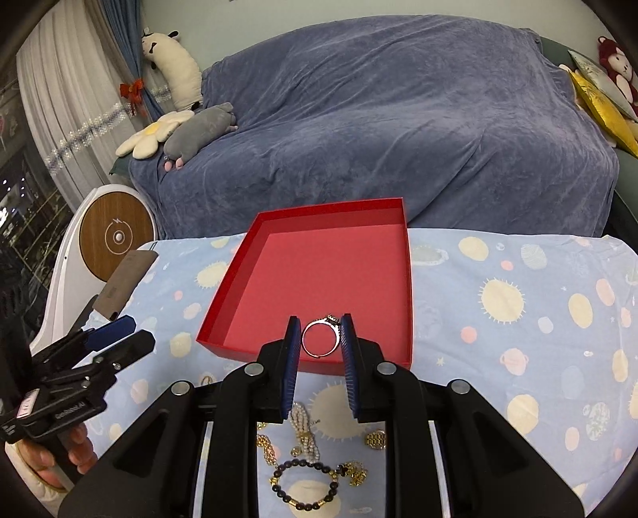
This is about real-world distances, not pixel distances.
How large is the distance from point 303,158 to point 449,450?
808mm

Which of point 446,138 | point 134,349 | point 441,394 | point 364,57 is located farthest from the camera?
point 364,57

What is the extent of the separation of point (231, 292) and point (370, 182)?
563 millimetres

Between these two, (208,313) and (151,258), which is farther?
(151,258)

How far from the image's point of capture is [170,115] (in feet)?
3.631

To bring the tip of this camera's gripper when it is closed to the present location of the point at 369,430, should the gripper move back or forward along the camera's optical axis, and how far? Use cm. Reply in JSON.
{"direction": "forward", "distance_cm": 6.1}

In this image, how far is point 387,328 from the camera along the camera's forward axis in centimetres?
26.0

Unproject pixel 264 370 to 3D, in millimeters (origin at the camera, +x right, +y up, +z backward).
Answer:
(-19, -38, -75)

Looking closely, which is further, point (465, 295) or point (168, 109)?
point (168, 109)

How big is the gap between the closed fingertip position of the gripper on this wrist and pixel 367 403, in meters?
0.065

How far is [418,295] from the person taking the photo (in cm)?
27.8

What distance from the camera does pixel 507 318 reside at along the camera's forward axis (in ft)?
0.721

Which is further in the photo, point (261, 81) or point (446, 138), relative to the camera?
point (261, 81)

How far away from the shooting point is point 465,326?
0.233 meters

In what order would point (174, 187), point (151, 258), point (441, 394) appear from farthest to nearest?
point (174, 187) > point (151, 258) > point (441, 394)

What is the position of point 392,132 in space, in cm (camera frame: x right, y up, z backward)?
(22.2, 38.4, -65.4)

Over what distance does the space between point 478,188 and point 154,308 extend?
885 mm

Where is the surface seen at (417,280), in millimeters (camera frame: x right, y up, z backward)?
(124, -28, -294)

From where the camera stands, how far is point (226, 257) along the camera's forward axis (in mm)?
425

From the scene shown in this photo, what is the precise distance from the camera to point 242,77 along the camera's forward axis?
3.613 feet

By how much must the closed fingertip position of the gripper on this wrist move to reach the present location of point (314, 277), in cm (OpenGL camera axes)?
(-0.7, 1.0, -21.2)

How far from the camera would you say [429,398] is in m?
0.065

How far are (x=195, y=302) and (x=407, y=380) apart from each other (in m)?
0.377

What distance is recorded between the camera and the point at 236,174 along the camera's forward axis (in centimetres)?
85.4

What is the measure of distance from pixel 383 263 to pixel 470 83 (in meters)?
1.004

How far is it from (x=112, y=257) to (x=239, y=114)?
1024 millimetres

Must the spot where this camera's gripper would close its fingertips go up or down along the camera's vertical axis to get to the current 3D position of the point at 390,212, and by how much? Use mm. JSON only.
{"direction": "up", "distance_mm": 105}
